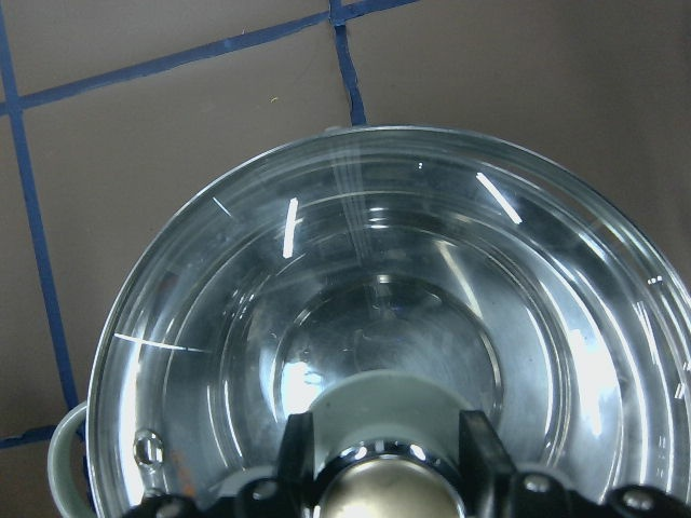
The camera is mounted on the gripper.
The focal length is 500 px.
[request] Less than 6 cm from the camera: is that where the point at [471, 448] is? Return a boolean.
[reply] false
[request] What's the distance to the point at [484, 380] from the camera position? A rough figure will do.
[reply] approx. 30 cm
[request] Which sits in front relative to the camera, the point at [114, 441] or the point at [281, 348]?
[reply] the point at [114, 441]
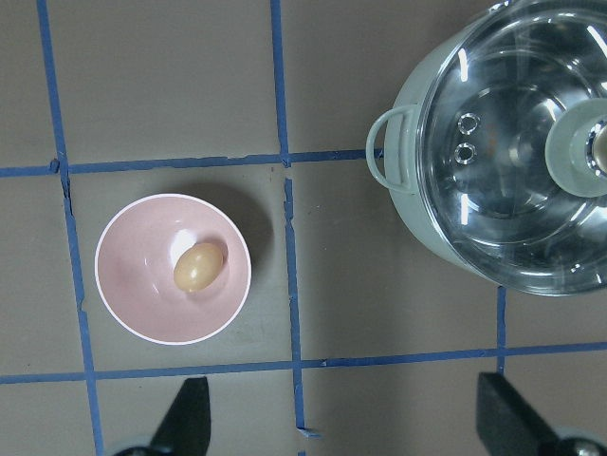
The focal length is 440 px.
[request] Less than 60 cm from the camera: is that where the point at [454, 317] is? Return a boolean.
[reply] true
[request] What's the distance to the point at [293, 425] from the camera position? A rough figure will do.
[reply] approx. 52 cm
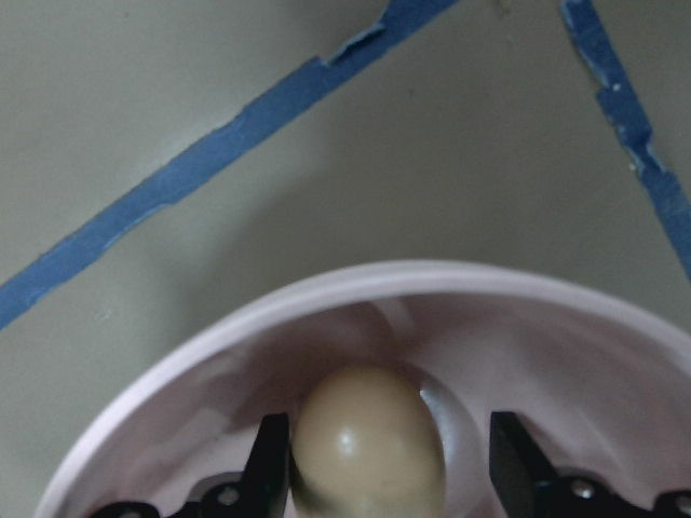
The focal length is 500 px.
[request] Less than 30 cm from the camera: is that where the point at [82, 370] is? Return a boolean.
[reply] true
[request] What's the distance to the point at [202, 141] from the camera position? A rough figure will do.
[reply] approx. 14 cm
